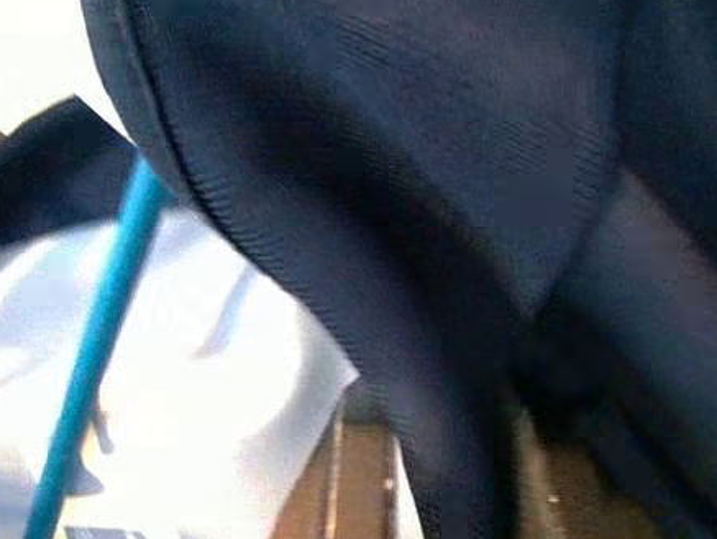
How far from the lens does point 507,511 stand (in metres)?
0.076

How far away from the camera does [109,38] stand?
64 millimetres

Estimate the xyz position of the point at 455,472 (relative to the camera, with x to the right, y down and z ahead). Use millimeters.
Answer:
(11, 23, 75)

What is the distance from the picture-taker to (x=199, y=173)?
6.5 cm

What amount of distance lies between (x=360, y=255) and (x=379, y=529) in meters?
0.028

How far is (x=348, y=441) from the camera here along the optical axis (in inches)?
2.92

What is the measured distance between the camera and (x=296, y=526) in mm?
69

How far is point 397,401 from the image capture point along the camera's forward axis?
7.5cm

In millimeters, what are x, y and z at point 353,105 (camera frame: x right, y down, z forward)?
(0, -17, 72)

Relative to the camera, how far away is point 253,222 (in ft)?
0.216

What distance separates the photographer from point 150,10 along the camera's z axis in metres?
0.062

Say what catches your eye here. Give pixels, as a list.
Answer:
- blue hanger bar [87,362]
